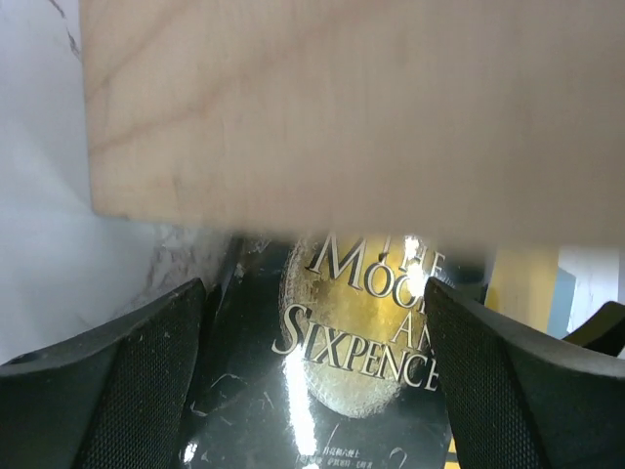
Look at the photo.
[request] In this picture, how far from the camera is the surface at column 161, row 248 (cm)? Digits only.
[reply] 14.2
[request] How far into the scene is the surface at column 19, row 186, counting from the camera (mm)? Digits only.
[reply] 113
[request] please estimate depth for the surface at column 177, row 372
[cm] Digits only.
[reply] 11.6
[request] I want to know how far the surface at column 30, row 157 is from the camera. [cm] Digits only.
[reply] 11.5
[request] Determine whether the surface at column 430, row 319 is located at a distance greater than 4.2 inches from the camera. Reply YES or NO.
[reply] YES
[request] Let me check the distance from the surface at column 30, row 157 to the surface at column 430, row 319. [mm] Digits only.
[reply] 141
